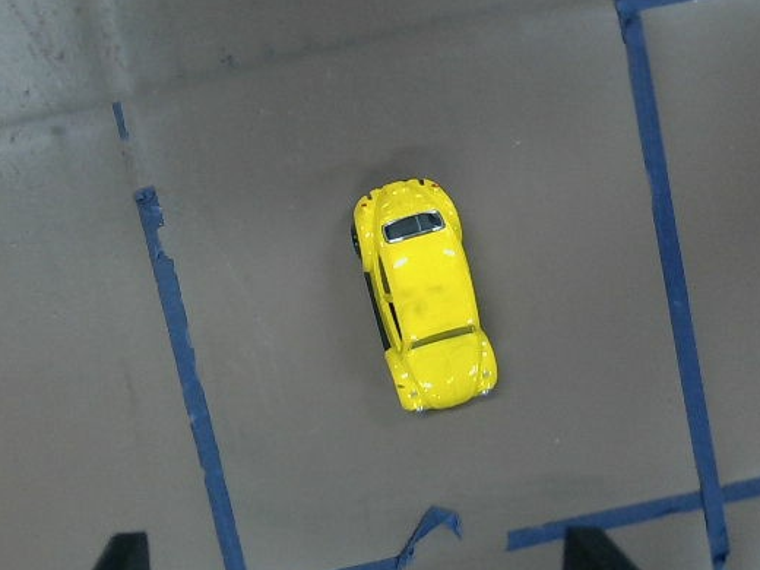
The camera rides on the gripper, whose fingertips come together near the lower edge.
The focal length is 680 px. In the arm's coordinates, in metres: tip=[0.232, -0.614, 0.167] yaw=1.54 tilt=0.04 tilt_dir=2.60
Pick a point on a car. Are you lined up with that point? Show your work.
Car: at (405, 221)
Going straight down, the gripper lands at: (321, 400)
Offset right in the picture ≈ 0.036 m
Offset up in the picture ≈ 0.085 m
Picture right, in the arm's axes = (cos(yaw), sin(yaw)) = (cos(1.54), sin(1.54)) = (0.031, 1.000)
Picture up, in the arm's axes = (-sin(yaw), cos(yaw)) = (-1.000, 0.031)
Move = offset right × picture right + offset up × picture up = 0.036 × (0.031, 1.000) + 0.085 × (-1.000, 0.031) = (-0.084, 0.039) m
Target = tip + move = (0.232, -0.614) + (-0.084, 0.039) = (0.148, -0.575) m
Distance to move = √((-0.084)² + 0.039²) = 0.093 m
Lined up (within 0.02 m)? 0.093 ≥ 0.02, so no
